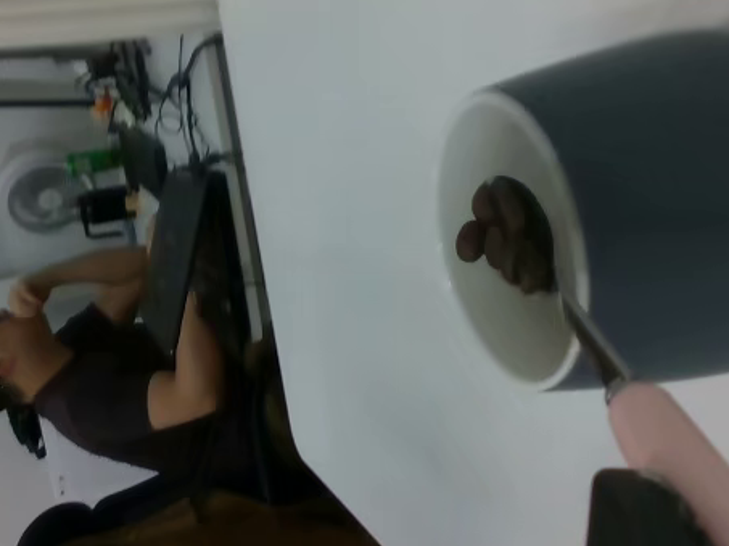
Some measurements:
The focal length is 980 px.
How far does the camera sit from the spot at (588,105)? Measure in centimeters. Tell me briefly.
Roughly 23 centimetres from the viewpoint.
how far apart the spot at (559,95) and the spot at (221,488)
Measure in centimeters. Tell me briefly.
Straight line: 197 centimetres.
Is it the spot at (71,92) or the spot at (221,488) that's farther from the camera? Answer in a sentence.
The spot at (221,488) is farther.
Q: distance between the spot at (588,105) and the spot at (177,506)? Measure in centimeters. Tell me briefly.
About 201 centimetres.
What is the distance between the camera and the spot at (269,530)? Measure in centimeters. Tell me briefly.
About 206 centimetres from the camera.
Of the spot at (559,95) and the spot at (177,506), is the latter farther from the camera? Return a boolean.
True
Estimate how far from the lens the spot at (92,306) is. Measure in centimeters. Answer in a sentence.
It's 225 centimetres away.
